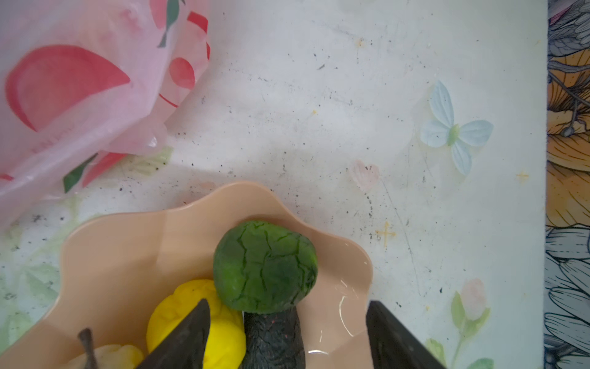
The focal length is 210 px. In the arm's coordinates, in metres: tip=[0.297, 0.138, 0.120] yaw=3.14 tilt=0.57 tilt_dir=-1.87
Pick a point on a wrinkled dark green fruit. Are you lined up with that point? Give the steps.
Wrinkled dark green fruit: pixel (265, 259)
Going straight down, the gripper lands at: (278, 291)
Gap right in the picture ≈ -0.007 m
Gap up in the picture ≈ 0.017 m
Picture right, in the arm's axes = (cos(yaw), sin(yaw)) = (cos(3.14), sin(3.14)) = (-1.000, 0.002)
Picture up, in the arm's axes = (-sin(yaw), cos(yaw)) = (-0.002, -1.000)
Move = gap right × picture right + gap up × picture up = -0.007 × (-1.000, 0.002) + 0.017 × (-0.002, -1.000) = (0.007, -0.017) m
New position = tip + move = (0.297, 0.138) + (0.007, -0.017) = (0.304, 0.121) m
Distance to move = √(0.007² + (-0.017)²) = 0.018 m
Lined up (within 0.02 m)? 0.018 < 0.02, so yes
